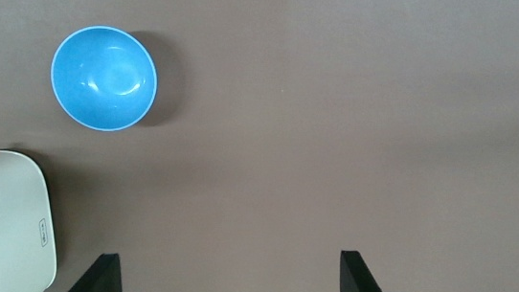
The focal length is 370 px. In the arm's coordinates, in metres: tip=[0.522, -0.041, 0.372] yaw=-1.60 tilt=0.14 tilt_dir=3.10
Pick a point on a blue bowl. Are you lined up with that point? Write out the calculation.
Blue bowl: at (102, 71)
Going straight down, the gripper lands at: (248, 101)
Offset right in the image ≈ -0.202 m
Offset up in the image ≈ 0.050 m
Image right, in the arm's axes = (cos(yaw), sin(yaw)) = (cos(-1.60), sin(-1.60)) = (-0.029, -1.000)
Image up, in the arm's axes = (-sin(yaw), cos(yaw)) = (1.000, -0.029)
Move = offset right × image right + offset up × image up = -0.202 × (-0.029, -1.000) + 0.050 × (1.000, -0.029) = (0.056, 0.201) m
Target = tip + move = (0.522, -0.041) + (0.056, 0.201) = (0.578, 0.160) m
Length of the move = √(0.056² + 0.201²) = 0.209 m
Lined up (within 0.02 m)? 0.209 ≥ 0.02, so no
